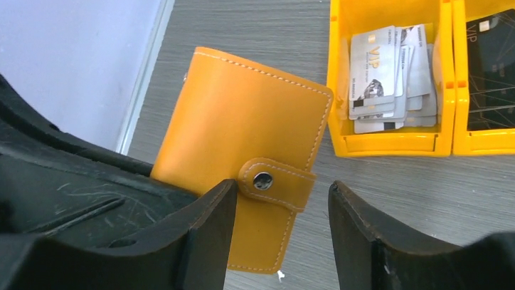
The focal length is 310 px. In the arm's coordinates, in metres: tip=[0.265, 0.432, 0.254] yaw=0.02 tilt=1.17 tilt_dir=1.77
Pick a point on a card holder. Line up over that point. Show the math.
Card holder: pixel (245, 132)
Going straight down, the gripper lands at: (280, 187)
Error right in the image ≈ -0.011 m
Error up in the image ≈ 0.023 m
Image right, in the arm's axes = (cos(yaw), sin(yaw)) = (cos(0.02), sin(0.02)) = (1.000, 0.020)
Image up, in the arm's axes = (-sin(yaw), cos(yaw)) = (-0.020, 1.000)
Move = error right × image right + error up × image up = -0.011 × (1.000, 0.020) + 0.023 × (-0.020, 1.000) = (-0.011, 0.023) m
Goal = tip + move = (0.265, 0.432) + (-0.011, 0.023) = (0.254, 0.455) m
Length of the move = √((-0.011)² + 0.023²) = 0.025 m
Lined up already (within 0.02 m)? 0.025 ≥ 0.02, so no
